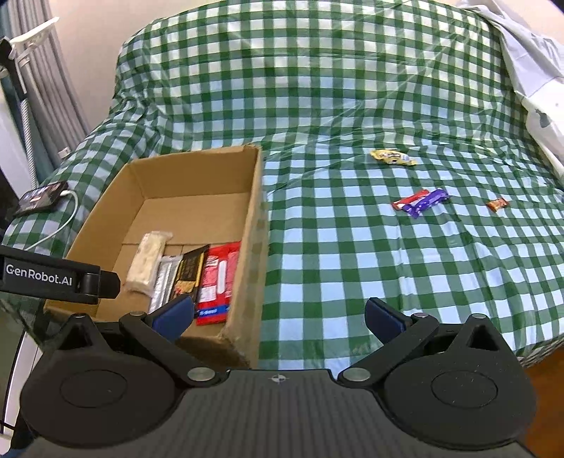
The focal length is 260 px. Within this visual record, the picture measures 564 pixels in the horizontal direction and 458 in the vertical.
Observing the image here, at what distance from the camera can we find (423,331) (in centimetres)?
7.5

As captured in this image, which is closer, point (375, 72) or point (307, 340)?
point (307, 340)

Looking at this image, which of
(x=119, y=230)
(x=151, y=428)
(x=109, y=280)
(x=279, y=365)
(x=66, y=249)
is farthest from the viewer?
(x=119, y=230)

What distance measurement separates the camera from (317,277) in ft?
1.257

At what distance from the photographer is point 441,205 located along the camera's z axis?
453mm

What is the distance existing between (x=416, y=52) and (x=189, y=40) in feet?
2.015

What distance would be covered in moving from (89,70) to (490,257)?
4.444 ft

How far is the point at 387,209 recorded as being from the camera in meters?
0.465

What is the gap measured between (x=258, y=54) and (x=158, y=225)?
0.490 m

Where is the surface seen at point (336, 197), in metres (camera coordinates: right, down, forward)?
(0.110, -0.074, 0.502)

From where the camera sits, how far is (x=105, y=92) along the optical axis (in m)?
0.766

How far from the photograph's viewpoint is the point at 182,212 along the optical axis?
0.478 m

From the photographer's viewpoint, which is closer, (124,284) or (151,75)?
(124,284)

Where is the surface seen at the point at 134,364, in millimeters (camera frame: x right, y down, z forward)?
(-38, 33, 55)

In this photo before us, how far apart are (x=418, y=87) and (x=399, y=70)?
7.1cm

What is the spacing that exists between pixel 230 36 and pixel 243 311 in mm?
662

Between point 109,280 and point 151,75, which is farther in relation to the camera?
point 151,75

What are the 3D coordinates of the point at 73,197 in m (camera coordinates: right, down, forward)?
(-0.391, -0.073, 0.386)

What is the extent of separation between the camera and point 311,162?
584 mm

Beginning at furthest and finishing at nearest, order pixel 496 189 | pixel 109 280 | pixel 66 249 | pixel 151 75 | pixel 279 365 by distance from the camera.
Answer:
pixel 151 75 → pixel 496 189 → pixel 66 249 → pixel 279 365 → pixel 109 280

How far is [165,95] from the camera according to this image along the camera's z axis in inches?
24.07

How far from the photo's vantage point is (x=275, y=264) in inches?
16.11

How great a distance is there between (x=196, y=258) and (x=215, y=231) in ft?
0.257
